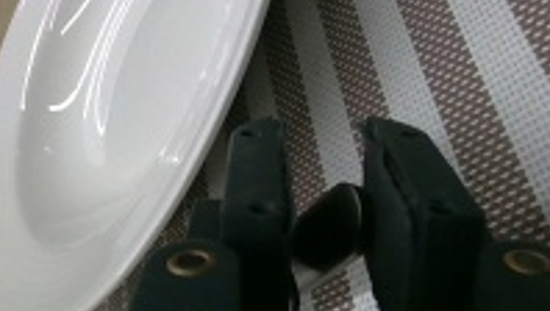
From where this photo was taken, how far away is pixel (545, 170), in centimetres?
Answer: I'd estimate 10.9 centimetres.
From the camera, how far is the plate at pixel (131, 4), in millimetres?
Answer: It's about 262 millimetres away.
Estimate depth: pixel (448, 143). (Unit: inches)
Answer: 5.0 inches, roughly.
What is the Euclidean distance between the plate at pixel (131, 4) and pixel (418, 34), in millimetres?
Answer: I get 159 millimetres.
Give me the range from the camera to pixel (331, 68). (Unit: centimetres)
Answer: The camera is 16.0 centimetres from pixel (331, 68).
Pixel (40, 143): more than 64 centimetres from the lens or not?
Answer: Nope.
